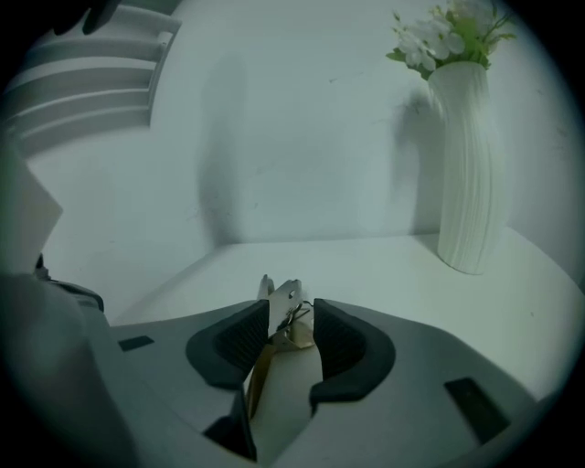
Question: Check whether the distance from the camera to pixel column 363, row 250 exceeds 120 mm.
Answer: yes

Question: For the log: distance between pixel column 208, row 195 and pixel column 280, row 277, in mm? Reply in plain English.
Answer: Pixel column 208, row 195 and pixel column 280, row 277 sit about 386 mm from each other.

Question: Does pixel column 390, row 130 appear closer to the camera than pixel column 208, row 195 in this picture?
Answer: yes

Question: What's the as-the-crow-flies distance from pixel column 363, row 250 to pixel column 390, row 130, in mm? Reply in plain English.
Answer: The direct distance between pixel column 363, row 250 and pixel column 390, row 130 works out to 205 mm.

Question: Can you tell me whether pixel column 212, row 177 or pixel column 280, row 277 is closer to the camera? Reply in plain English.
Answer: Between pixel column 212, row 177 and pixel column 280, row 277, the lens is nearest to pixel column 280, row 277.

Question: Seen from the camera, which is farther off, pixel column 312, row 149 or pixel column 240, row 166? Reply in plain English.
Answer: Given pixel column 312, row 149 and pixel column 240, row 166, the farther one from the lens is pixel column 240, row 166.

